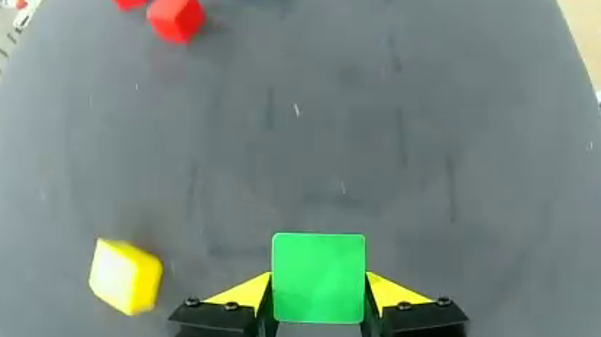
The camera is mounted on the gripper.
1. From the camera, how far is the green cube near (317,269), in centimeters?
approximately 8.6 centimeters
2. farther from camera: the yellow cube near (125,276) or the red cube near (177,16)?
the red cube
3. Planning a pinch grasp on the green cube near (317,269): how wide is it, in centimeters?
approximately 2.7 centimeters
